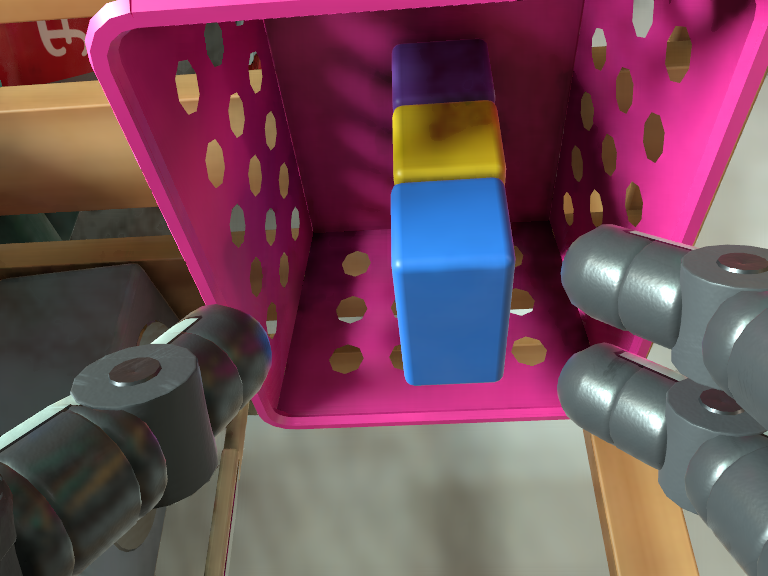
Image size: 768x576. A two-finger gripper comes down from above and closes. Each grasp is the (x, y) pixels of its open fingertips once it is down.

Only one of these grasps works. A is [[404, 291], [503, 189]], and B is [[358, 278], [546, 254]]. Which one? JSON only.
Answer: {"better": "B", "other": "too_narrow"}

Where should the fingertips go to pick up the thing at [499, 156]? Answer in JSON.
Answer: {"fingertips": [[360, 249], [540, 240]]}

